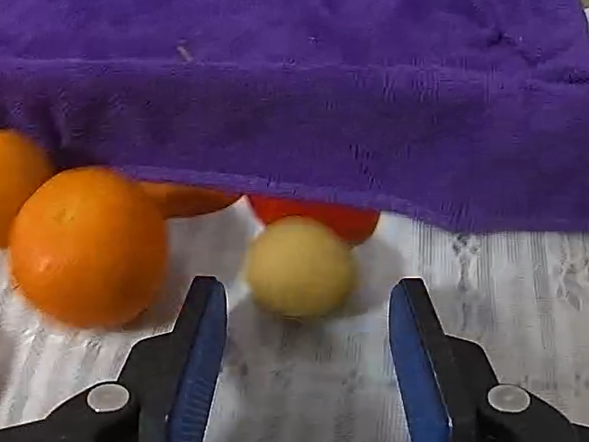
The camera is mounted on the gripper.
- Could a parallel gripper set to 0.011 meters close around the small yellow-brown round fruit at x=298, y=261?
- no
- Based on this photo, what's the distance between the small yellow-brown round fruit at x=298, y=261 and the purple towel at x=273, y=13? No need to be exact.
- 0.11 meters
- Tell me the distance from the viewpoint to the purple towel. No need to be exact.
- 0.20 meters
